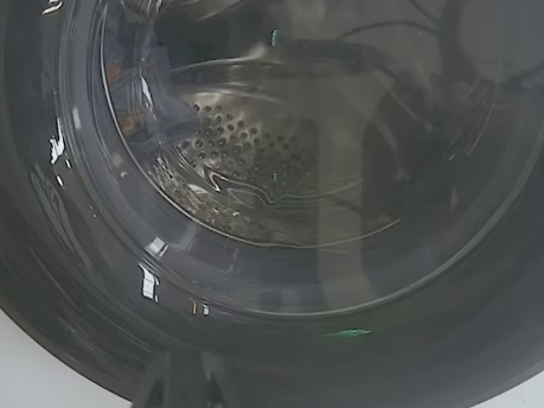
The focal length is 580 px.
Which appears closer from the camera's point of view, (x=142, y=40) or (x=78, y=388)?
(x=142, y=40)

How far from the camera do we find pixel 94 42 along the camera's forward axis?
33.7cm

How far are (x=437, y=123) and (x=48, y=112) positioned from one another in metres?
0.226

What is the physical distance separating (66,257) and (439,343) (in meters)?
0.251

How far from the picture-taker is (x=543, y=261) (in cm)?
36.1

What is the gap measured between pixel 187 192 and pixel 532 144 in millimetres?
205

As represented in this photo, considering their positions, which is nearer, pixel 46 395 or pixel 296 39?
pixel 296 39

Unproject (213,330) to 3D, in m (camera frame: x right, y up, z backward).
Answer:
(-0.041, -0.088, -0.398)

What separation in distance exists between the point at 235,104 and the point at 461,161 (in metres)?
0.137

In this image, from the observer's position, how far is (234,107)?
0.363m

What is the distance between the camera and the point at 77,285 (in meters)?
0.377

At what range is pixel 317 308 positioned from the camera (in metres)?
0.397

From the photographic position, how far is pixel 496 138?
35.0cm

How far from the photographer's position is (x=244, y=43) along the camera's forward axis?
0.348 meters

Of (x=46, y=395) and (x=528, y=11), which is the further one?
(x=46, y=395)

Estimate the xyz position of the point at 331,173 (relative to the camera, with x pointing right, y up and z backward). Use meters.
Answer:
(0.036, 0.018, -0.375)

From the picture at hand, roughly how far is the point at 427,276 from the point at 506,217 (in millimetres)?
59

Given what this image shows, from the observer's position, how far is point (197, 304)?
39.7 cm

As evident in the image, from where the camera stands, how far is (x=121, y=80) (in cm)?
35.3

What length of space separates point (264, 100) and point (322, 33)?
4.9 centimetres

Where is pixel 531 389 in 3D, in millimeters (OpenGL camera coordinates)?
(190, -138, -442)
